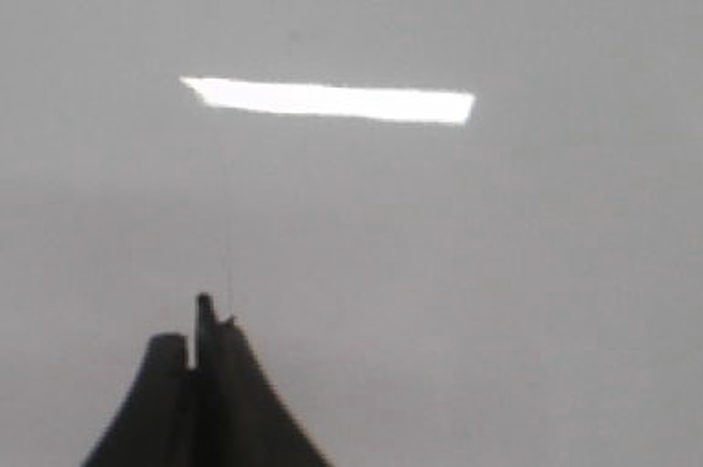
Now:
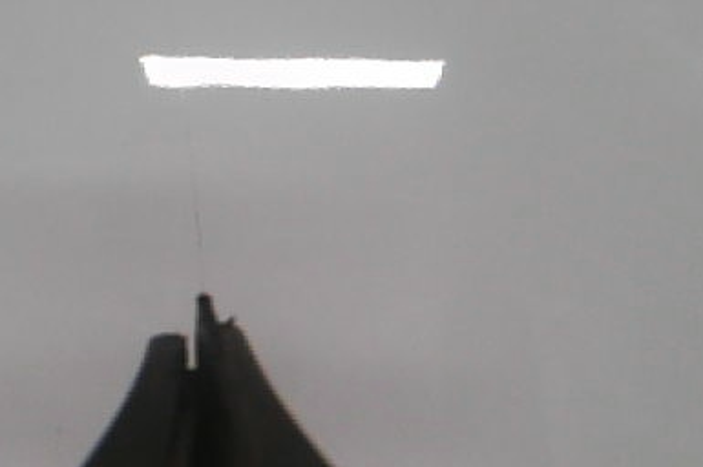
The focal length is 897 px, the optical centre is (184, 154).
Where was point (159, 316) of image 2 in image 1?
hidden
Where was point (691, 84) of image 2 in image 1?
out of view
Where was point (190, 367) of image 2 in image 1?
on the gripper
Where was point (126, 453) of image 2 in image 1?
on the gripper
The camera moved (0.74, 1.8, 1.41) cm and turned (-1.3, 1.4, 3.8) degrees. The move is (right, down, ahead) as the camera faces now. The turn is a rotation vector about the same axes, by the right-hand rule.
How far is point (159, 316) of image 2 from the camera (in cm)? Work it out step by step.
Same point in image 1: hidden, so can't triangulate
Estimated depth: about 31.8 cm
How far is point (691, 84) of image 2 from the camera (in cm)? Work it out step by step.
Same point in image 1: out of view, so can't triangulate
Estimated depth: about 31.1 cm
